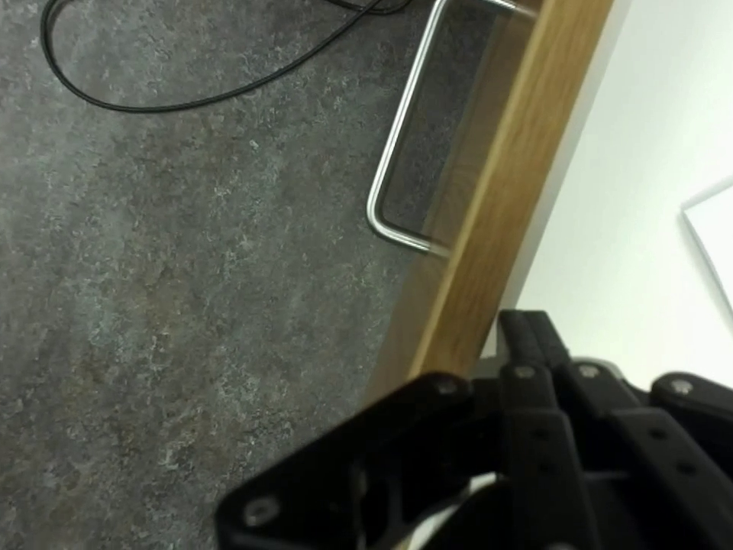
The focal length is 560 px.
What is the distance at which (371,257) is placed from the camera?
104.1cm

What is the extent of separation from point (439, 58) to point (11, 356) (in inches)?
37.84

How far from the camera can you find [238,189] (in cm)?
103.5

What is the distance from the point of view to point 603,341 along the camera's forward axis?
0.944 feet

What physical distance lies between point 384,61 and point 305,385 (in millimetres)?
615

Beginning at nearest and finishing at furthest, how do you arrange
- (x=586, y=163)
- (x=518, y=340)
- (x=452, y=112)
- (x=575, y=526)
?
(x=575, y=526) < (x=518, y=340) < (x=586, y=163) < (x=452, y=112)

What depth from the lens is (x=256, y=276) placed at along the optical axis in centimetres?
106.0

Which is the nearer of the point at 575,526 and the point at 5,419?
the point at 575,526

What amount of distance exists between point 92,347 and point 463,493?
1118 mm

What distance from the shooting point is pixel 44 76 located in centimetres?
102.6

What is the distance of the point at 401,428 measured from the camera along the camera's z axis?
10.5cm

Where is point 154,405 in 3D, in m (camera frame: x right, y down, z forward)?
(-0.403, 0.250, 1.115)

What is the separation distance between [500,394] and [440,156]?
92.0cm

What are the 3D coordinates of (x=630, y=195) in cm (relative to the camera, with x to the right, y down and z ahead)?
(13.5, -4.1, 27.6)

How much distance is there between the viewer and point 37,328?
3.610 feet

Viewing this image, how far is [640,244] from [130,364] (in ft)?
3.373

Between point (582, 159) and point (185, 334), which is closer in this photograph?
point (582, 159)

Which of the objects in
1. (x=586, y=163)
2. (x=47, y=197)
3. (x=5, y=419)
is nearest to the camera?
(x=586, y=163)

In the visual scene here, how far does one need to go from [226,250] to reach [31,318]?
1.264ft

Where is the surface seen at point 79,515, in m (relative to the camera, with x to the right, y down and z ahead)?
(-0.560, 0.473, 1.158)

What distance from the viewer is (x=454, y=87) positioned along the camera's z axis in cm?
97.6

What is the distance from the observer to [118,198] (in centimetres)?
105.2
